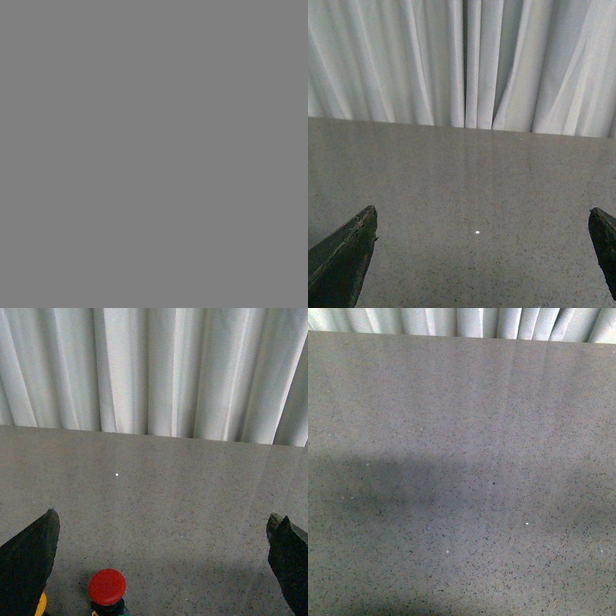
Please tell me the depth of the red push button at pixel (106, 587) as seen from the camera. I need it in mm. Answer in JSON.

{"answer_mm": 250}

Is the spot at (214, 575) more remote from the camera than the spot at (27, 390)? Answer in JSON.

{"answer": false}

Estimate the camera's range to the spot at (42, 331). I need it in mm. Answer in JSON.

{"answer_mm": 604}

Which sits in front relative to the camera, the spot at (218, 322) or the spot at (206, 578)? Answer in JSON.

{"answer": "spot at (206, 578)"}

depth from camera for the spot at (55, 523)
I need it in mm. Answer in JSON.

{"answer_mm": 93}

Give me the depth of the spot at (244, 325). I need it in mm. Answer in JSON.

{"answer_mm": 556}

